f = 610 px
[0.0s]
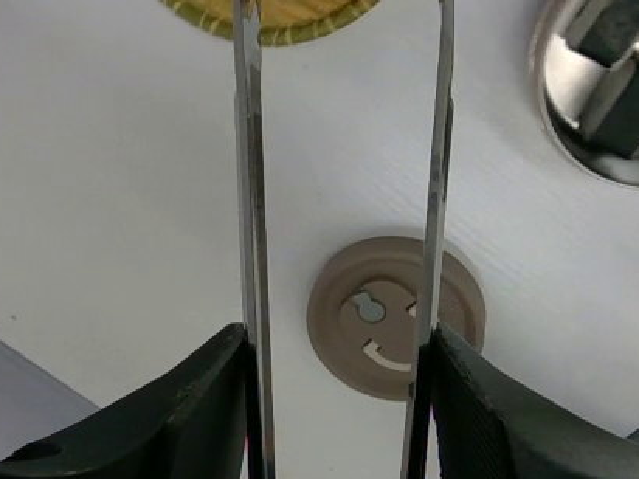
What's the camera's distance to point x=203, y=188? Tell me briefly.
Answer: Approximately 39.7 cm.
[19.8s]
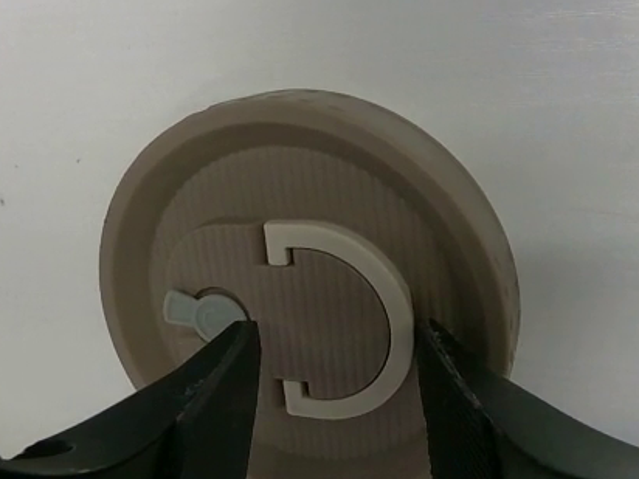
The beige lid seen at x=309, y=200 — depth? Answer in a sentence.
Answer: It's about 13.3 cm away.
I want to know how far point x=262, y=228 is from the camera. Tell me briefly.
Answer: Roughly 13.7 cm.
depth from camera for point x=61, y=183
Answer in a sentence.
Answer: The depth is 19.3 cm.
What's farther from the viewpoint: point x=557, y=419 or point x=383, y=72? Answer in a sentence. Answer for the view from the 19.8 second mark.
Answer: That would be point x=383, y=72.
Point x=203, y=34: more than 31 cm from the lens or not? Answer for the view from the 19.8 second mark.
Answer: nope
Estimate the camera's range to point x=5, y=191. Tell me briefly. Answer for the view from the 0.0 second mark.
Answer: Looks like 43.8 cm.
